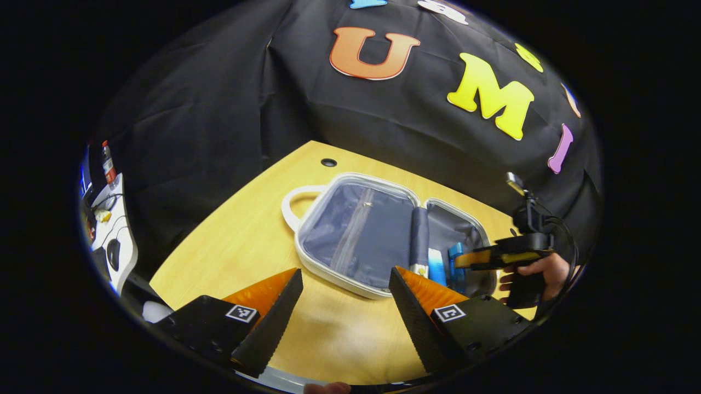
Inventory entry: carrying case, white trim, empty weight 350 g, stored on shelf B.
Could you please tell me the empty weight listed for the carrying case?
The listed empty weight of the carrying case is 350 g.
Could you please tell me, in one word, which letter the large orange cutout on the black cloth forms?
U
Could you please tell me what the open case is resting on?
A wooden-looking table
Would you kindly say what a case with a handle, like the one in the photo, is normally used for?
It is normally used for storing and carrying belongings.
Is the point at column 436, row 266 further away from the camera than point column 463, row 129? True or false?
False
